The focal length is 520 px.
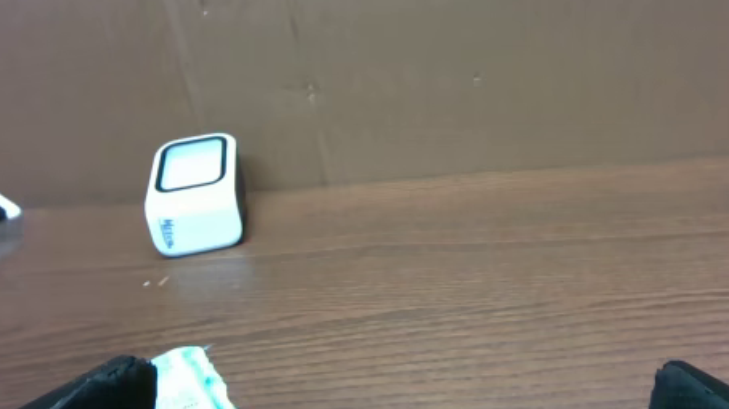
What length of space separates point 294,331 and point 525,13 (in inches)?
15.44

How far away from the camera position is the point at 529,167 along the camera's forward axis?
608 mm

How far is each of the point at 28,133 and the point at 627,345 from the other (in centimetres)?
73.8

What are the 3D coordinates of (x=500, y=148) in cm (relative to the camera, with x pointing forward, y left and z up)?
(60.2, -16.1, 6.6)

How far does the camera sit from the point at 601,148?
1.910ft

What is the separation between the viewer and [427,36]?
0.559m

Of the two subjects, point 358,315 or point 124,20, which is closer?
point 358,315

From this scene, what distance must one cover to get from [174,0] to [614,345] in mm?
555

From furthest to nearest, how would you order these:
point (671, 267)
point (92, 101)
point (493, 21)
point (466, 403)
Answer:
point (92, 101)
point (493, 21)
point (671, 267)
point (466, 403)

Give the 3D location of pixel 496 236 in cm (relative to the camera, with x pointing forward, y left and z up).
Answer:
(48.3, -12.5, -3.0)

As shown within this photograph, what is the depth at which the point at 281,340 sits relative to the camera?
40.1cm

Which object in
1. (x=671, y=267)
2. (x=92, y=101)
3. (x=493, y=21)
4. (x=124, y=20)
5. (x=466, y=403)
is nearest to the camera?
(x=466, y=403)

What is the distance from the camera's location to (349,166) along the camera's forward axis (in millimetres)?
647

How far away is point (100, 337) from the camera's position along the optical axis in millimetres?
444

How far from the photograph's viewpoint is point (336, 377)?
35.6 centimetres

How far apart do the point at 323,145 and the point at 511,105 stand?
0.228m

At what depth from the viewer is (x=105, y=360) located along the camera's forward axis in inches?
16.40

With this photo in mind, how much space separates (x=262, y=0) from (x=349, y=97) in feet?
0.457

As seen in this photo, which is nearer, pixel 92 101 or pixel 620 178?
pixel 620 178

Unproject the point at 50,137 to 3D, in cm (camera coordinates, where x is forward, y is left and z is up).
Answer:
(70.2, 40.4, 8.8)

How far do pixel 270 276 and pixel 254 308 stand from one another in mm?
48

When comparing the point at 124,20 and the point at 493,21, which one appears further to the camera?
the point at 124,20

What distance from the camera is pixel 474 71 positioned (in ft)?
1.861
